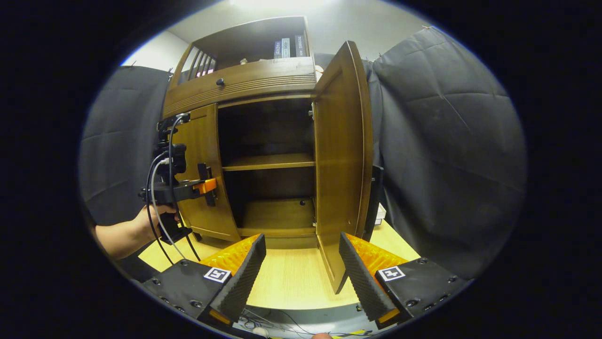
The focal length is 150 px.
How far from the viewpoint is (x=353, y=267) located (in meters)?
0.089

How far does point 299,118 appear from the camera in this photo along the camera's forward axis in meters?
0.678

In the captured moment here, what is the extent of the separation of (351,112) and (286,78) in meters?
0.322

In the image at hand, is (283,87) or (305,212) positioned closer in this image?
(283,87)

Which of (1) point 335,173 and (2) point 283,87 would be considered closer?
(1) point 335,173

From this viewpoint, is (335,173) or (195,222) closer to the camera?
(335,173)

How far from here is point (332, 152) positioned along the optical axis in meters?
0.244

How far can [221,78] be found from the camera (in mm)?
331

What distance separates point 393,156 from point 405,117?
33.2 cm

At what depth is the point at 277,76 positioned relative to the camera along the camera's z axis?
1.131 ft

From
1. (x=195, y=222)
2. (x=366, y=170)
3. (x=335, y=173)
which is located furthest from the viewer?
(x=195, y=222)

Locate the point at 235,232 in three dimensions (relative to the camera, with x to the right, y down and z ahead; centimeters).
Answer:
(-24.3, 24.6, 47.3)

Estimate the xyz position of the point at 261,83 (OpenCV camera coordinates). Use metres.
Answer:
(-0.115, -0.291, 0.347)

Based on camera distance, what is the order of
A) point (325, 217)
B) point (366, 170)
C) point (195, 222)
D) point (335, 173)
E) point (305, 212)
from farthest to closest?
point (305, 212), point (195, 222), point (325, 217), point (335, 173), point (366, 170)

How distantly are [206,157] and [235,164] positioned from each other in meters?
0.101

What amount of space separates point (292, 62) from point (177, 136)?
463 millimetres

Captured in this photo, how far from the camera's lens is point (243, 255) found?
0.096m

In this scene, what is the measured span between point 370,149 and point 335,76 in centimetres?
13.2

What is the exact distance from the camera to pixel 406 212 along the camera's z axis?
79.2 centimetres

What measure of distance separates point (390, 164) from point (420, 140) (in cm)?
32.5

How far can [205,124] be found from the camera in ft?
1.218

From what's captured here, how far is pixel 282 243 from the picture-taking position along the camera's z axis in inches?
21.67

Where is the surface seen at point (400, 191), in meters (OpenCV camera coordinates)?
(0.674, 0.141, 0.860)
